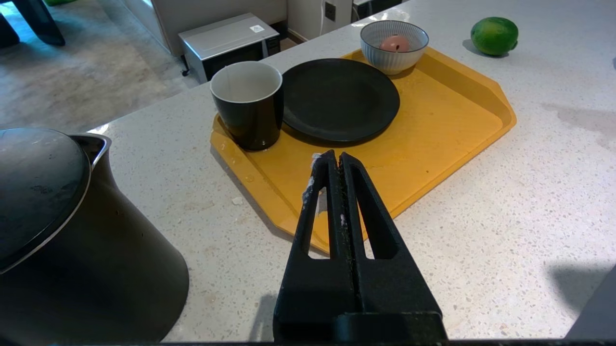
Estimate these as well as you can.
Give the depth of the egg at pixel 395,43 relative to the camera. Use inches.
21.5 in
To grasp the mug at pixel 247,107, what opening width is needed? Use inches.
3.3 in
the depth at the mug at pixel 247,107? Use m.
0.368 m
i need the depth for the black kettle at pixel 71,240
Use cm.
17.6 cm
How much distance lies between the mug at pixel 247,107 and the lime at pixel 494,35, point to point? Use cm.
49.3 cm
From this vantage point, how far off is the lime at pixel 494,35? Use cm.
57.0 cm
